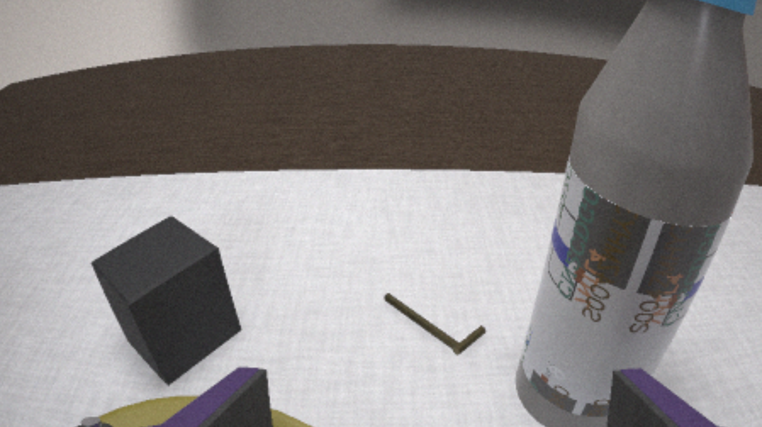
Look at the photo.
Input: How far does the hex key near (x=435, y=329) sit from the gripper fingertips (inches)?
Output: roughly 3.1 in
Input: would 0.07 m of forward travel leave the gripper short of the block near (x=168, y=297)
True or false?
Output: False
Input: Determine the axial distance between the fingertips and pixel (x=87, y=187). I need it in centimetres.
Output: 17.2 cm or so.
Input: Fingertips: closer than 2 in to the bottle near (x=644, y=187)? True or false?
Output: False
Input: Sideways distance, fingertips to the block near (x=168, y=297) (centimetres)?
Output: 10.0 cm left to line up with the block near (x=168, y=297).
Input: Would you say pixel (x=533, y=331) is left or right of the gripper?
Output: The answer is right.
